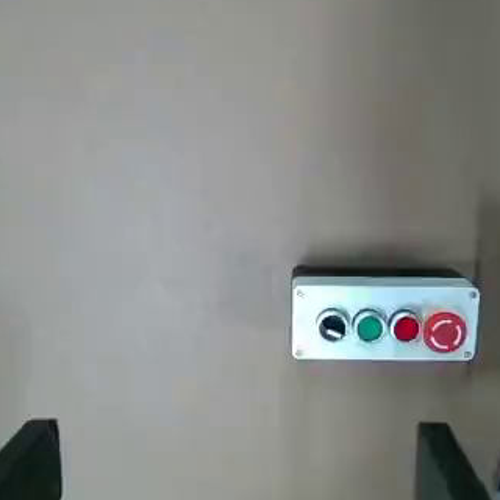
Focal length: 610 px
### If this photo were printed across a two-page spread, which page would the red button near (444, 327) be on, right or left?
Right.

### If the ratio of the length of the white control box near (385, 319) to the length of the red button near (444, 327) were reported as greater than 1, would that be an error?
No.

